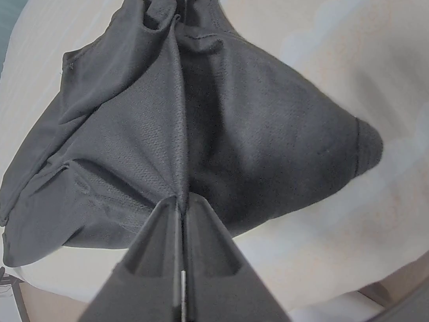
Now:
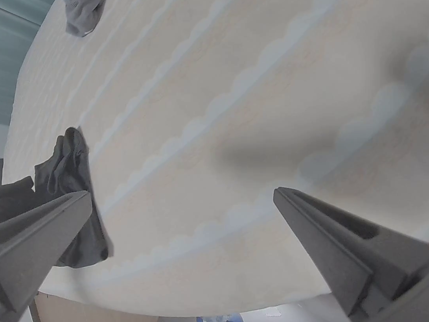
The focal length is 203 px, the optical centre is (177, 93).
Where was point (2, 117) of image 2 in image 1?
out of view
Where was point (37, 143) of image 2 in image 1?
[48, 67]
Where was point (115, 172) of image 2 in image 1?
out of view
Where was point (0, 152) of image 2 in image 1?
out of view
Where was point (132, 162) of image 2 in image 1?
out of view
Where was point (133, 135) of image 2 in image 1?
out of view
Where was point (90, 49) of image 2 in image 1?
out of view
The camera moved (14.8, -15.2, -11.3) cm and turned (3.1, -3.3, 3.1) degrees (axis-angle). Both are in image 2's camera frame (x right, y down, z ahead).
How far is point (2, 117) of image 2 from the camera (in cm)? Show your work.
Match in image 1: out of view, so can't triangulate
Depth ≈ 201.8 cm
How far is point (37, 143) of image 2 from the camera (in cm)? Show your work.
Match in image 1: (48, 67)
Lens distortion: too large to triangulate
Depth ≈ 47.0 cm
